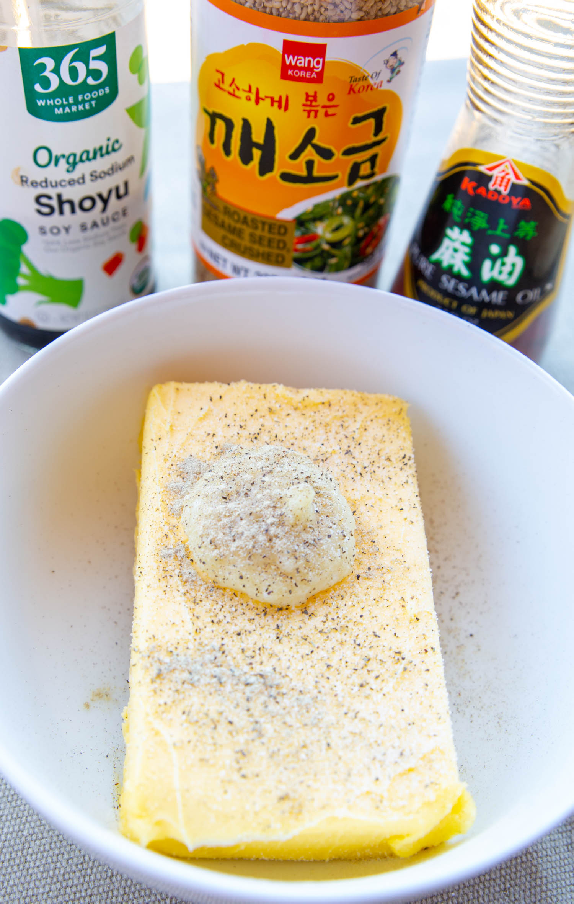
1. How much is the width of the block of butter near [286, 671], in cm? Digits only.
6.4
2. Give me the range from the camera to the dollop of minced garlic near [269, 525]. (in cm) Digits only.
26.3
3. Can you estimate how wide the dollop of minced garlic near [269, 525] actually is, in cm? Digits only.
3.9
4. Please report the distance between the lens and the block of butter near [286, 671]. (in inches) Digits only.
10.0
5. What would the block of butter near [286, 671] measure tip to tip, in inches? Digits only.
3.9
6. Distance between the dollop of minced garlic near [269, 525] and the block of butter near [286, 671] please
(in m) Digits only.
0.032
